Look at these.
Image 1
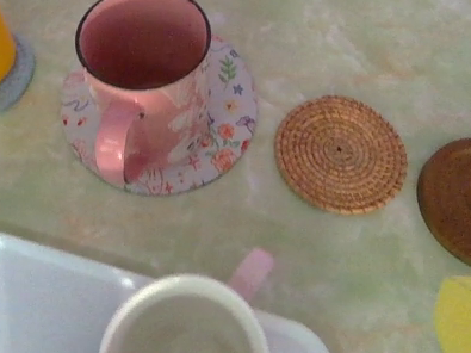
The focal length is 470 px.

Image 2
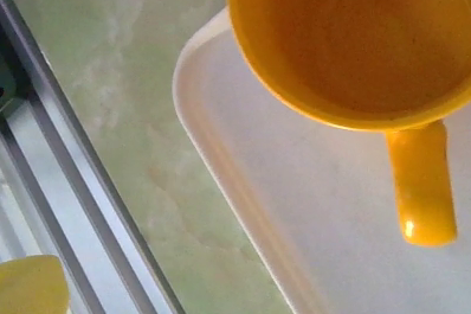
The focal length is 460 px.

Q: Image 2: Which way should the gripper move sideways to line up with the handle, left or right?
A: right
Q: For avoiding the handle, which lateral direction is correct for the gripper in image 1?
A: right
